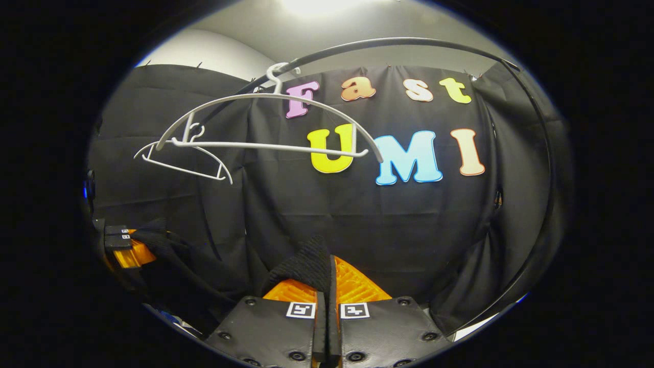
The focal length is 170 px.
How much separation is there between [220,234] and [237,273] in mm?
299

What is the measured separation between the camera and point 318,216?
0.81 m

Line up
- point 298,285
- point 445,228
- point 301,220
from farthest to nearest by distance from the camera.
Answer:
point 301,220, point 445,228, point 298,285

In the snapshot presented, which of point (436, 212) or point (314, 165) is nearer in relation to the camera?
point (436, 212)

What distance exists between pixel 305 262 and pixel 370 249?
69.7cm

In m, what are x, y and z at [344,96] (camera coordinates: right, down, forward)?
(0.102, -0.655, 0.886)

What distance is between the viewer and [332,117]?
89.3 cm

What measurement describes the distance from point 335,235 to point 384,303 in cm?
73.8

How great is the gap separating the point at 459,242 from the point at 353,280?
0.84 m

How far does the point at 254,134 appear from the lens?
102.6 cm

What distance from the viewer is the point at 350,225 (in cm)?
75.9

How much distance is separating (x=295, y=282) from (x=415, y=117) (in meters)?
0.94

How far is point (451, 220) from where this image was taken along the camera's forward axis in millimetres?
604

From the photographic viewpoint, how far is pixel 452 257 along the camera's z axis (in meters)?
0.59

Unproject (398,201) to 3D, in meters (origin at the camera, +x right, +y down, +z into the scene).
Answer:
(0.323, 0.070, 0.706)

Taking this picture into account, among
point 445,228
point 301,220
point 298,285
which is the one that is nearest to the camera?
point 298,285

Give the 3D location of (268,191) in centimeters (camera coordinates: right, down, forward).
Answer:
(-35.2, 2.5, 91.2)

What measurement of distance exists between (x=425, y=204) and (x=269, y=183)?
0.85 m

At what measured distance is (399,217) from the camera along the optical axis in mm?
693

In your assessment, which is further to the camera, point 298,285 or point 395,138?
point 395,138

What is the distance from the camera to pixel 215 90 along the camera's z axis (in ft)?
2.45

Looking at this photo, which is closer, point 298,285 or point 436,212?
point 298,285

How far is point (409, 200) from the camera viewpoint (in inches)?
27.21
